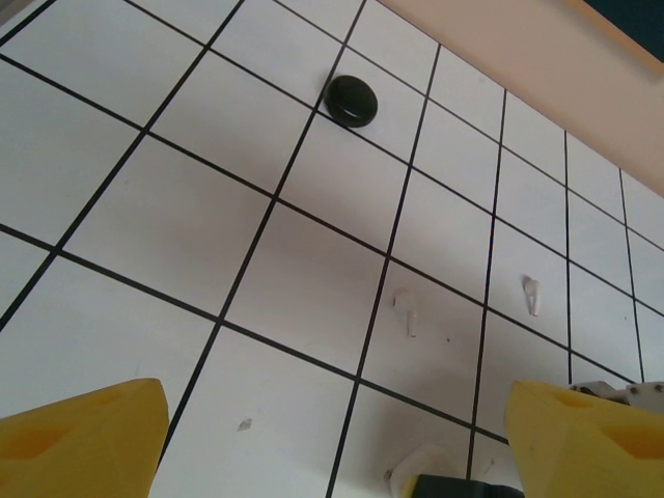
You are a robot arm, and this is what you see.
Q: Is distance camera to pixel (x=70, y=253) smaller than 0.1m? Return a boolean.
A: False
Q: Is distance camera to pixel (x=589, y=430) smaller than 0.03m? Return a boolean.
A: False
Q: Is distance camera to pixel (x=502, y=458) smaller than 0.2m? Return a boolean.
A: False
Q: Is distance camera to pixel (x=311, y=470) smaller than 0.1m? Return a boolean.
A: False
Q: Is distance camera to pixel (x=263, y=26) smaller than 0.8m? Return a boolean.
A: True
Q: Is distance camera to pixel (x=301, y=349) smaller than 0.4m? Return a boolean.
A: True
